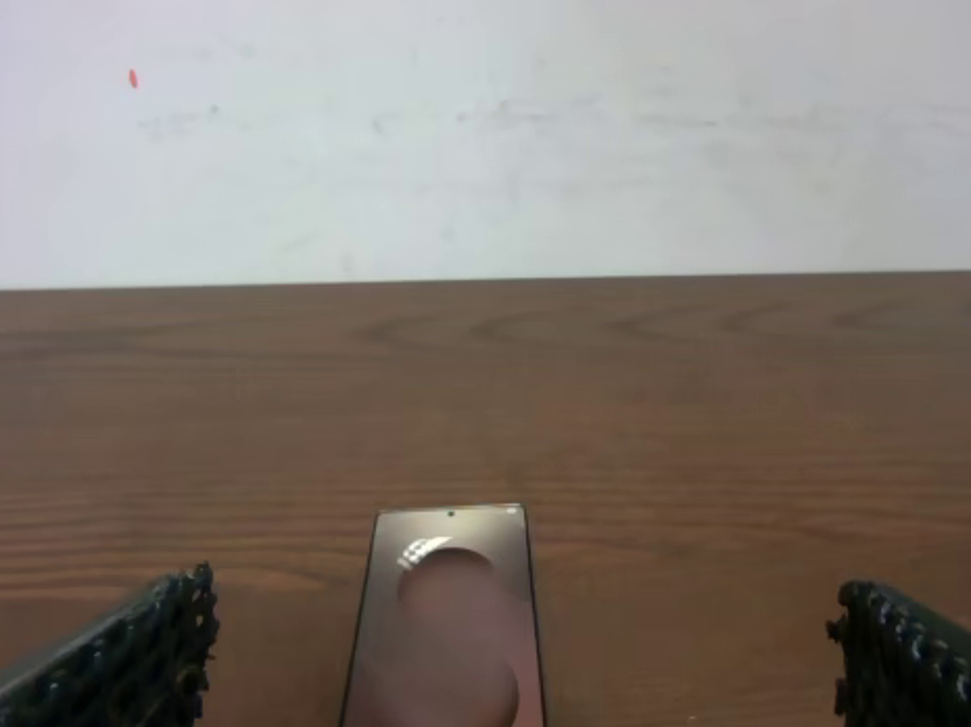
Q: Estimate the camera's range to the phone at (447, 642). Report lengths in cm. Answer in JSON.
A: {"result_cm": 29.0}
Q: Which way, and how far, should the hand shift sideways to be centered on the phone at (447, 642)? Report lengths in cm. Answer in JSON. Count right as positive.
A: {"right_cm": -4.0}
